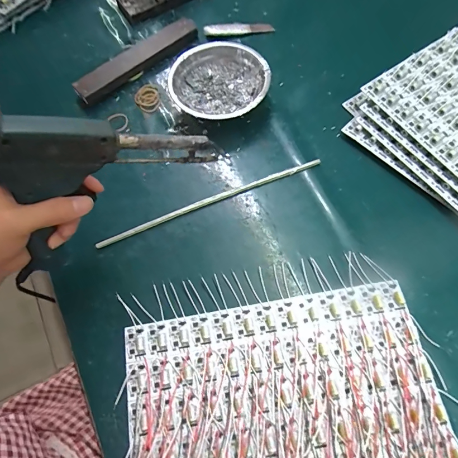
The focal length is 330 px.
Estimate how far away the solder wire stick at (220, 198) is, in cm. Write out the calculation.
Endpoints: (94, 246), (320, 160)
True size ≈ 29.2 cm
Size in pixels = √((320 - 94)² + (246 - 160)²) = 242 px
Depth = focal length × true size / size in pixels = 330 × 29.2 / 242 = 39.8 cm
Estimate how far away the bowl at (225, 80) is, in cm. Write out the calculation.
Endpoints: (167, 80), (271, 80)
True size ≈ 13.7 cm
Size in pixels = 271 - 167 = 104 px
Depth = focal length × true size / size in pixels = 330 × 13.7 / 104 = 43.5 cm
